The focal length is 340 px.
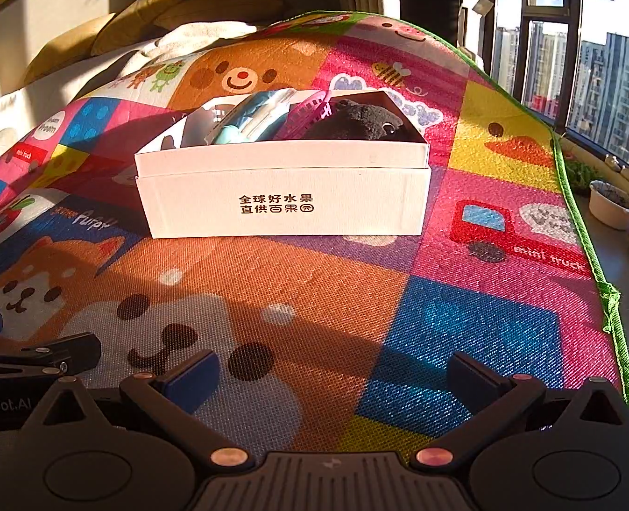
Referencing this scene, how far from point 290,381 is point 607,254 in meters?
1.60

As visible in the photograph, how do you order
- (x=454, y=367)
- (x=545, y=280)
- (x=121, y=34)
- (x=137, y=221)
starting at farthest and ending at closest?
(x=121, y=34)
(x=137, y=221)
(x=545, y=280)
(x=454, y=367)

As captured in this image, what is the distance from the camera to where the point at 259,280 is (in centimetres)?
20.5

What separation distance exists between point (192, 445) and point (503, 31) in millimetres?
3967

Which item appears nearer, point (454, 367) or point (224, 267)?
point (454, 367)

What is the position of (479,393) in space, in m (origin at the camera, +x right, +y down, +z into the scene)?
(0.051, 0.042, 0.093)

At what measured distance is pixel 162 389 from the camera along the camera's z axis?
81 mm

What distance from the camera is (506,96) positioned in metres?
0.41

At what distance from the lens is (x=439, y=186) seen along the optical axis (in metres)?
0.31

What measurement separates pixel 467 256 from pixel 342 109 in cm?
14.0

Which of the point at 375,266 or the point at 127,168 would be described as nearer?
the point at 375,266

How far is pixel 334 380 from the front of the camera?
147mm

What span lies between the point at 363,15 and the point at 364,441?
2.133ft

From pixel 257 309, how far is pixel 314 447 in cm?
8.5

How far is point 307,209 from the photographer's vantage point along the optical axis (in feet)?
0.75

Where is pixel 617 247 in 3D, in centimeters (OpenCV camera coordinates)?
(139.3, -5.9, 115.6)

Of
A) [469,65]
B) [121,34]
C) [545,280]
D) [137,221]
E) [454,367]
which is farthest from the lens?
[121,34]

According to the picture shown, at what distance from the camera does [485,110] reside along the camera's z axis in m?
0.41

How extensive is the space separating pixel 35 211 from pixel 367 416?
417mm

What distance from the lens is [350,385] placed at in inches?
5.72

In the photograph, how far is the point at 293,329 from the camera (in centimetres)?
17.4

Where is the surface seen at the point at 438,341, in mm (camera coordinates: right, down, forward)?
(62, 43, 162)

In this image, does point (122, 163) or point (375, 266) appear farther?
point (122, 163)
